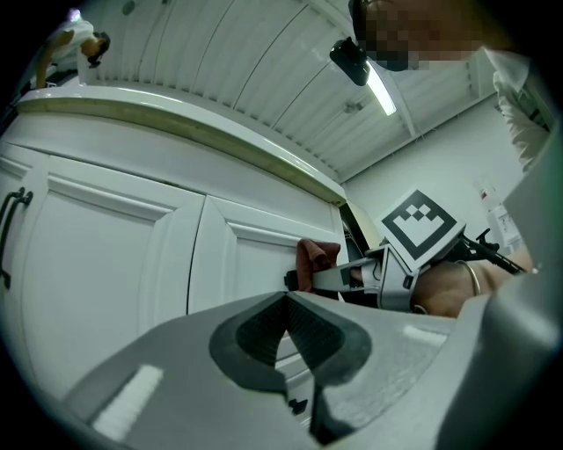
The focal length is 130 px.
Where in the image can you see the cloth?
(314, 256)

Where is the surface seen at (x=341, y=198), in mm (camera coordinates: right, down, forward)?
(170, -79, 355)

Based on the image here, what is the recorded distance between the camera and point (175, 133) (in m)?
0.157

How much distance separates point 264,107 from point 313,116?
30.76 inches

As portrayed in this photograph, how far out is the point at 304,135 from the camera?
2057 millimetres

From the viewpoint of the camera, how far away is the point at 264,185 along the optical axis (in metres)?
0.240

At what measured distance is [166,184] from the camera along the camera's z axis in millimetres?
138

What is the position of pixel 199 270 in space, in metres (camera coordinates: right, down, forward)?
(-0.094, 0.051, 0.133)

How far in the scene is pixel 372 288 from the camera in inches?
4.70

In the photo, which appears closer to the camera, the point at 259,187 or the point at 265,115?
the point at 259,187

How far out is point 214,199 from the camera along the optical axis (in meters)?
0.170

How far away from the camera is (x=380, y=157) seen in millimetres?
2111

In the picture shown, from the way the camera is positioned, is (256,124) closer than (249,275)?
No

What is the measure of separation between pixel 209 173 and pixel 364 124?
2716 mm

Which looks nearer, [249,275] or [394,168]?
[249,275]

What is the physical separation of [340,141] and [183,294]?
282.2 centimetres

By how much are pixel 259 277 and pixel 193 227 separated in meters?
0.111

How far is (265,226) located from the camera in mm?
205
